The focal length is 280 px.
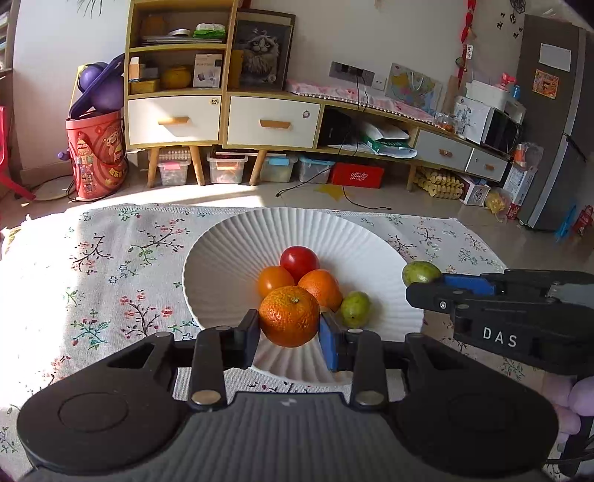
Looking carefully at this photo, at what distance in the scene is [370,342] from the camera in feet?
0.298

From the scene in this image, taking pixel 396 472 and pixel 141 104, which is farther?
pixel 141 104

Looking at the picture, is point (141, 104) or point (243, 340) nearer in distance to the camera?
point (243, 340)

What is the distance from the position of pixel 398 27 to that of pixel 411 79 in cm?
32.1

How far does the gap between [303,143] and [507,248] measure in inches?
49.02

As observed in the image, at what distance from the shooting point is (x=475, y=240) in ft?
1.436

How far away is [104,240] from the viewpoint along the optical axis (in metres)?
0.259

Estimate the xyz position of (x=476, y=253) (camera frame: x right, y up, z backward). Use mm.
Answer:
(325, 2, -401)

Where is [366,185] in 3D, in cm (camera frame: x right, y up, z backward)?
(38.7, 34.4, -131.9)

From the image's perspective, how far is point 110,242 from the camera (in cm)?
26.2

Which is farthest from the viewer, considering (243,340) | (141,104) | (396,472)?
(141,104)

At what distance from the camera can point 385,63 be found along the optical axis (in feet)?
3.714

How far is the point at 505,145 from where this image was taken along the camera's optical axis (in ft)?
4.216

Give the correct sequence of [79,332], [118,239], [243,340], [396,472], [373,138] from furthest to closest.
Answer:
[373,138], [118,239], [79,332], [243,340], [396,472]

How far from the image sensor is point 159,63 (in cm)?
83.1

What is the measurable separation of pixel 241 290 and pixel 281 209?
113 millimetres

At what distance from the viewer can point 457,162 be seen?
1.318 m

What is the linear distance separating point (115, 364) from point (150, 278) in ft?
0.634

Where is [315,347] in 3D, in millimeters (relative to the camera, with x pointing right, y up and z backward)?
(19, -69, -195)

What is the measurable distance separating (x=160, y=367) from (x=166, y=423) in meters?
0.028

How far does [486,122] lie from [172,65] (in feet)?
5.347

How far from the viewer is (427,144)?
1201 millimetres

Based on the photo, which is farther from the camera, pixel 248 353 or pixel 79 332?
pixel 79 332
